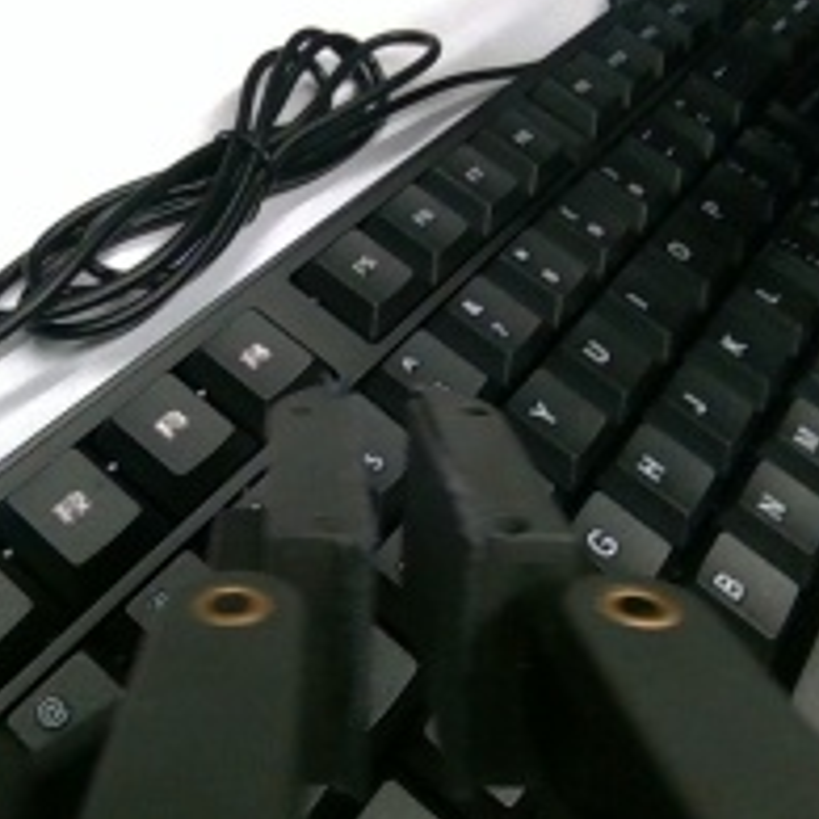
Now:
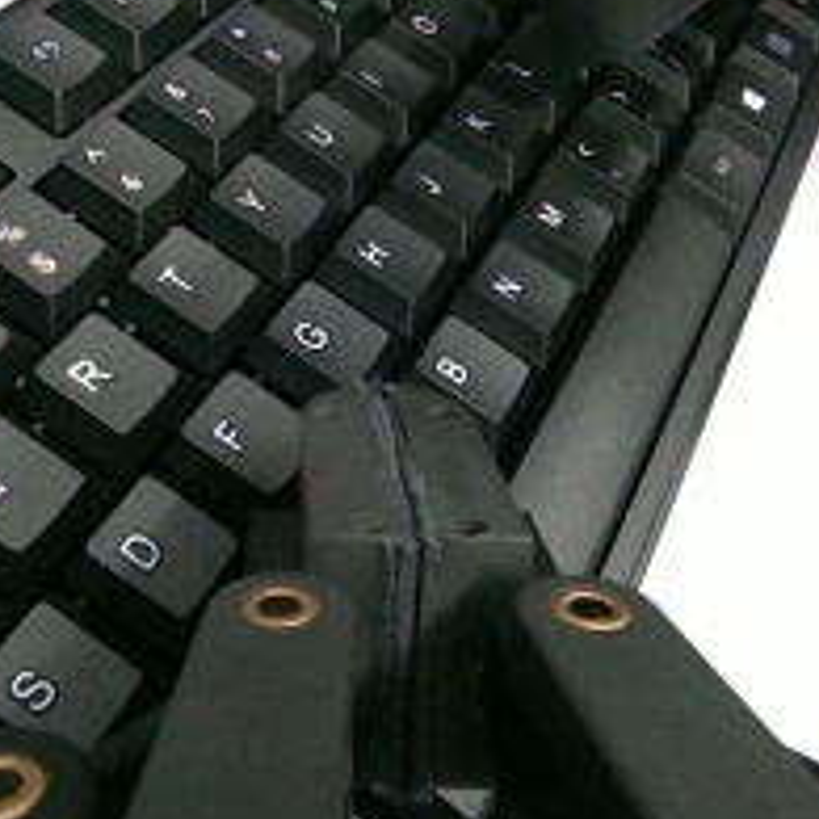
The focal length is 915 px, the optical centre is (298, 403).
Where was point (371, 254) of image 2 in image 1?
[649, 468]
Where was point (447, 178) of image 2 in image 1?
[710, 398]
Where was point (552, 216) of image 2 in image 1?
[807, 439]
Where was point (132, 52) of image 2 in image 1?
[430, 268]
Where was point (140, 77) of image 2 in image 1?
[436, 290]
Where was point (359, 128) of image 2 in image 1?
[629, 346]
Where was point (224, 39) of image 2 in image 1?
[508, 260]
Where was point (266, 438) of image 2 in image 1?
hidden
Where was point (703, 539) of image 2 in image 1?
out of view
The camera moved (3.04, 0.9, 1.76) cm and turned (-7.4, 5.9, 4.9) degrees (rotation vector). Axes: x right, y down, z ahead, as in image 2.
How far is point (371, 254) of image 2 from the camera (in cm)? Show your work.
Same point in image 1: (649, 468)
Lens distortion: small
With the camera's turn undone = (649, 468) rotated by (7.4, -5.9, -4.9) degrees = (544, 324)
Shift in x = 544 − 371 = 173 px
Pixels from centre = 544 − 298 = 246 px
Depth = (focal length × move right − pixels from centre × move ahead) / shift = (915 × 3.04 − 246 × 1.76) / 173 = (2781.6 − 432.96) / 173 = 2348.64 / 173 = 13.6 cm
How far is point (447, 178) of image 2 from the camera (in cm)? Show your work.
Same point in image 1: (710, 398)
Lens distortion: small
With the camera's turn undone = (710, 398) rotated by (7.4, -5.9, -4.9) degrees = (598, 251)
Shift in x = 598 − 447 = 151 px
Pixels from centre = 598 − 298 = 300 px
Depth = (focal length × move right − pixels from centre × move ahead) / shift = (915 × 3.04 − 300 × 1.76) / 151 = (2781.6 − 528) / 151 = 2253.6 / 151 = 14.9 cm
